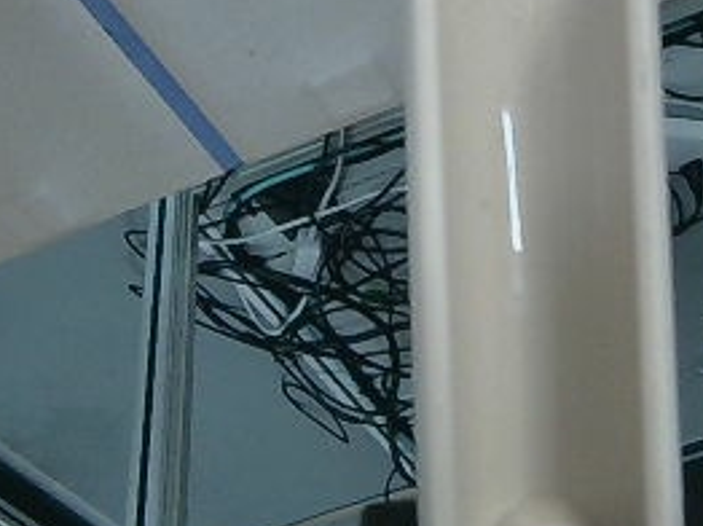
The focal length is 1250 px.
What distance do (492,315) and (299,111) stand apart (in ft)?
1.52

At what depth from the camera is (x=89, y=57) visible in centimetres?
57.1

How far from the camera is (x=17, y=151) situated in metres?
0.62

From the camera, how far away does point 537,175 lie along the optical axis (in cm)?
15.7

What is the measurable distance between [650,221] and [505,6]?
34mm

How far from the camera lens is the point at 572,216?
0.15 m

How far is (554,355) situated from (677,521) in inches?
0.98

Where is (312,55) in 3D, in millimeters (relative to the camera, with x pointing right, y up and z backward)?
(-19, 98, -585)

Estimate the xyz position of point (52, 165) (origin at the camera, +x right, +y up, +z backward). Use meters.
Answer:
(-0.148, 0.049, -0.629)

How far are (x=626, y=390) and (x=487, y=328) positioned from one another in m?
0.02

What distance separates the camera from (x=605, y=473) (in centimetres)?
15.3

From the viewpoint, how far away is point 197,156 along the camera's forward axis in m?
0.63

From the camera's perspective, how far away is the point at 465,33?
15.6cm

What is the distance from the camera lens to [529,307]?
0.16 metres

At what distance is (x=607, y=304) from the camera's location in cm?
15.2

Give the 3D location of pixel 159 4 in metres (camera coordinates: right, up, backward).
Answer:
(-0.086, 0.116, -0.556)
